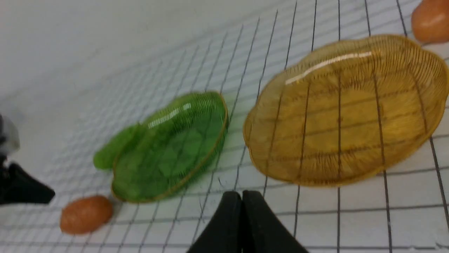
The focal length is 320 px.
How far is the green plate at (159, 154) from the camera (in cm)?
58.5
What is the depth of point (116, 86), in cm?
103.7
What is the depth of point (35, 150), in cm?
106.5
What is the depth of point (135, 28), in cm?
88.9
